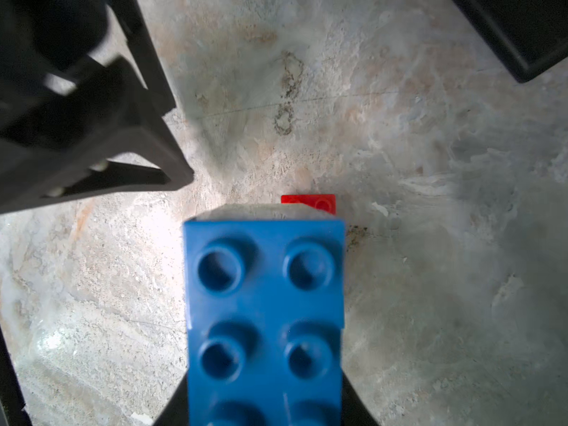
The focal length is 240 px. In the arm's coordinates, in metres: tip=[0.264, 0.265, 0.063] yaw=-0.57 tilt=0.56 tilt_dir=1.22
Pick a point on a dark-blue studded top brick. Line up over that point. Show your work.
Dark-blue studded top brick: at (276, 388)
Going straight down, the gripper lands at: (260, 347)
Gap right in the image ≈ 0.009 m
Gap up in the image ≈ 0.008 m (as if seen from straight overhead; perspective puts the point's pixel below the landing spot)
Image right, in the arm's axes = (cos(yaw), sin(yaw)) = (cos(-0.57), sin(-0.57)) = (0.842, -0.540)
Image up, in the arm's axes = (-sin(yaw), cos(yaw)) = (0.540, 0.842)
Move = gap right × image right + gap up × image up = 0.009 × (0.842, -0.540) + 0.008 × (0.540, 0.842) = (0.012, 0.002) m
Target = tip + move = (0.264, 0.265) + (0.012, 0.002) = (0.276, 0.267) m
Length of the move = √(0.012² + 0.002²) = 0.012 m
Already lined up (within 0.02 m)? 0.012 < 0.02, so yes
